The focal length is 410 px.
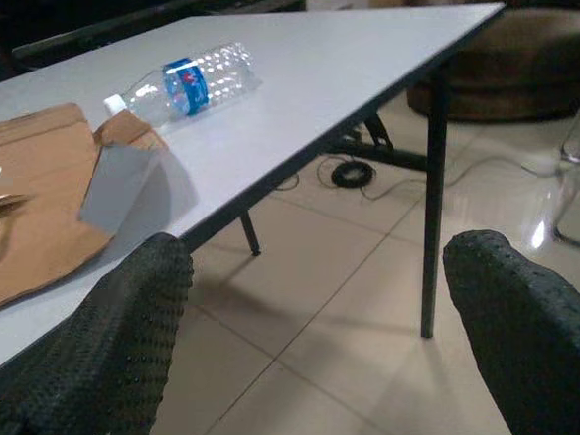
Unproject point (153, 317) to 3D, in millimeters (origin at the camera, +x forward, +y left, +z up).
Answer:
(76, 26, -19)

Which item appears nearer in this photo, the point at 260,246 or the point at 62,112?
the point at 62,112

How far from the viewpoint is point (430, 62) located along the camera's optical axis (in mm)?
446

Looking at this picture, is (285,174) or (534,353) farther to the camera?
(285,174)

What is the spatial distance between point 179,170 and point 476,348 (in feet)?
0.893

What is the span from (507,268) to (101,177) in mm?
187

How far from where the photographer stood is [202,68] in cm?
40.2

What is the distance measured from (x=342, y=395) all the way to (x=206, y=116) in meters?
0.709

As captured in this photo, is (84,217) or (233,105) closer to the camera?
(84,217)

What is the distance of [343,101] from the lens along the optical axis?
1.237 ft

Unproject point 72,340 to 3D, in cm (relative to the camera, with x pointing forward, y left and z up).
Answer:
(6.0, 3.3, -1.9)

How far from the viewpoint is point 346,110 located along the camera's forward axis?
35.9 cm

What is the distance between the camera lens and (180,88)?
39.1 centimetres

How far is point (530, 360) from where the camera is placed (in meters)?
0.068

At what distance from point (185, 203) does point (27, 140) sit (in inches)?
7.89

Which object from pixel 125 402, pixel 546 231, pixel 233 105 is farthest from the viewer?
pixel 546 231

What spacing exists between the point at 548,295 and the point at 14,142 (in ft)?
1.405

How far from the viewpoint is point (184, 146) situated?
353 mm

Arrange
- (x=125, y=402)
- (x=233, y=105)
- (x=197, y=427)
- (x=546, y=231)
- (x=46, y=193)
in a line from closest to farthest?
(x=125, y=402), (x=46, y=193), (x=233, y=105), (x=197, y=427), (x=546, y=231)

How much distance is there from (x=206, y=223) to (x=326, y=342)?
803 millimetres

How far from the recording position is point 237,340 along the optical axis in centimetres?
104.2

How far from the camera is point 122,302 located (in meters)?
0.067

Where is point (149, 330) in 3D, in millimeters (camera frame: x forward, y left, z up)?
(74, 26, -21)
